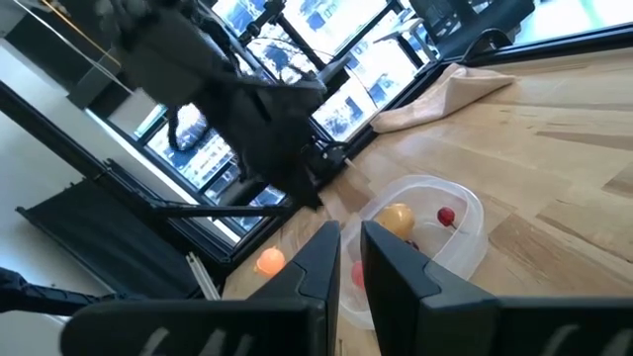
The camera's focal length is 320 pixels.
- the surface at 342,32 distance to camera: 3.36 m
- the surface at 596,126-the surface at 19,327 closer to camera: the surface at 596,126
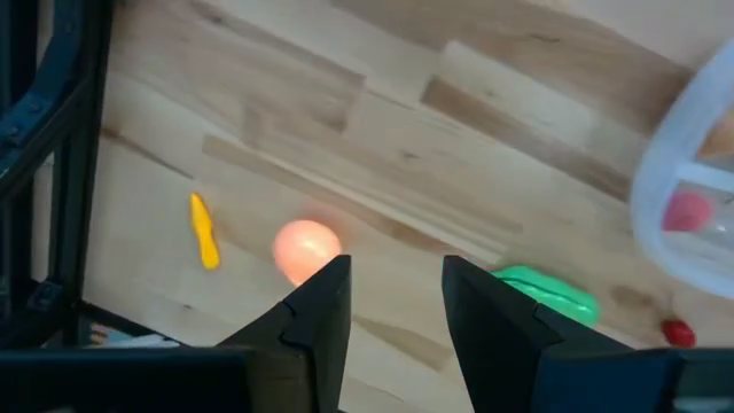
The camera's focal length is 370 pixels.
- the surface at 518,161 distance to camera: 0.26 m
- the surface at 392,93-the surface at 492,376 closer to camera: the surface at 492,376
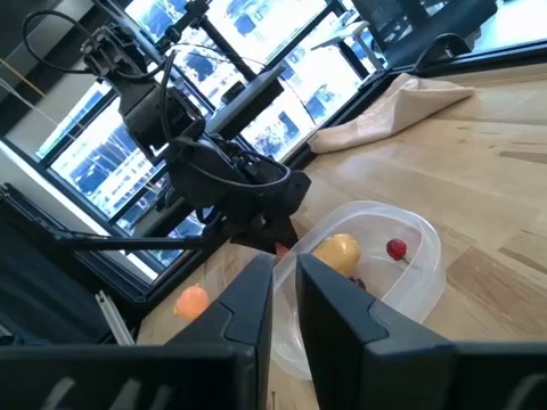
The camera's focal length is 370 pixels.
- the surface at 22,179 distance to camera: 2.84 m
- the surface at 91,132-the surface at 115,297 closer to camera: the surface at 115,297
